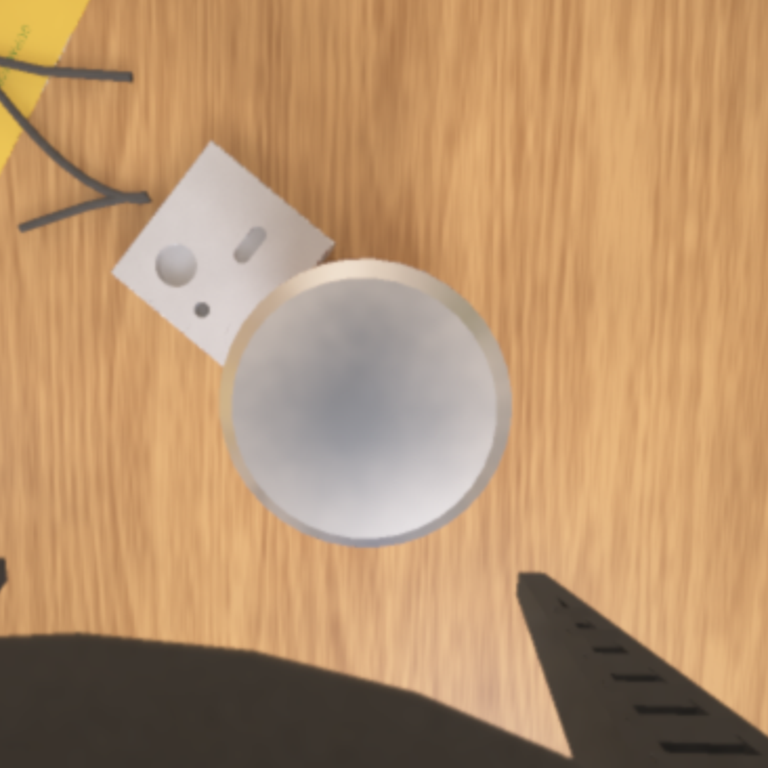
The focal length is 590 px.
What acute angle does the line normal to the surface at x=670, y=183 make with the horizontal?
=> 90 deg.
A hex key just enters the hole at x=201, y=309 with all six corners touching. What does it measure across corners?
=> 0.7 cm.
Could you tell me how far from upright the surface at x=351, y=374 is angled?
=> 90 deg.
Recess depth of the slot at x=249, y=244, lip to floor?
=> 0.4 cm.
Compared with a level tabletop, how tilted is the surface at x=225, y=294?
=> 0 deg.
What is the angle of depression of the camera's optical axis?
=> 80 deg.
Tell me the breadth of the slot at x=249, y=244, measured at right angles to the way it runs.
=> 0.7 cm.
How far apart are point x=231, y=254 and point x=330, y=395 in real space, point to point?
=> 12.5 cm.
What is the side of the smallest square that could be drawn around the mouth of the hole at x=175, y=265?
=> 1.8 cm.
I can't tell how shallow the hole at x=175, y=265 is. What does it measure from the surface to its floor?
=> 0.6 cm.
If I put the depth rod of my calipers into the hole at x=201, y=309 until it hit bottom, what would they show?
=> 0.6 cm.
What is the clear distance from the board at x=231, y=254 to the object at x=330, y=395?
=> 0.6 cm.
